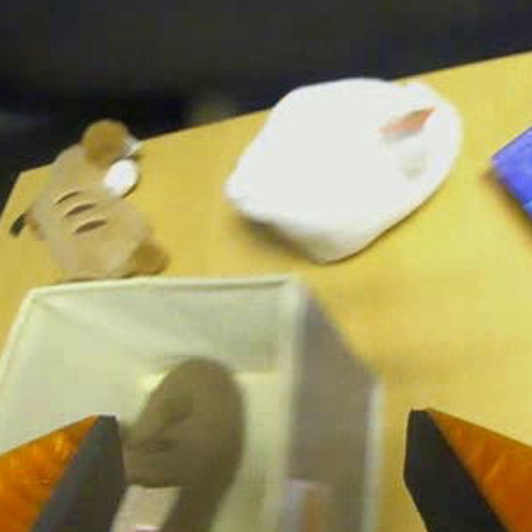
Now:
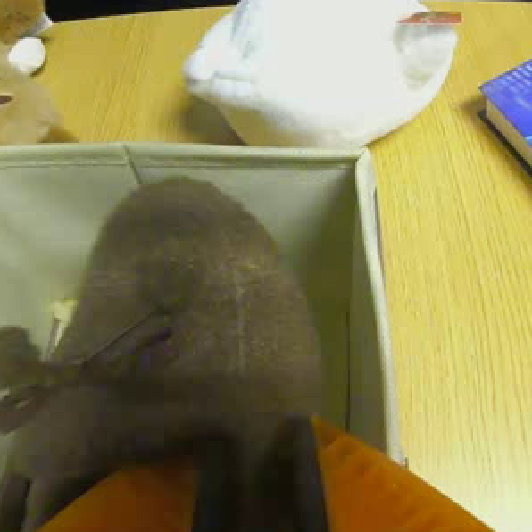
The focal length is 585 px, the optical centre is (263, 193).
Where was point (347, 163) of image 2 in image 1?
[282, 286]
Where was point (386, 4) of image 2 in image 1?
[372, 112]
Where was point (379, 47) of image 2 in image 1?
[369, 153]
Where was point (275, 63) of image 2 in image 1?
[281, 179]
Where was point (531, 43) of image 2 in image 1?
out of view
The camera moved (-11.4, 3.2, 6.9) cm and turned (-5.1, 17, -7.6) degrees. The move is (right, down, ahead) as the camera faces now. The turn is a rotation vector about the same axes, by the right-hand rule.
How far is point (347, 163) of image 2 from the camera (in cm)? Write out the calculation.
In image 1: (282, 286)
Lens distortion: too large to triangulate
Estimated depth ≈ 21.5 cm
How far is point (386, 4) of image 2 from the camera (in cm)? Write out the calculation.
In image 1: (372, 112)
Lens distortion: too large to triangulate
Estimated depth ≈ 35.0 cm
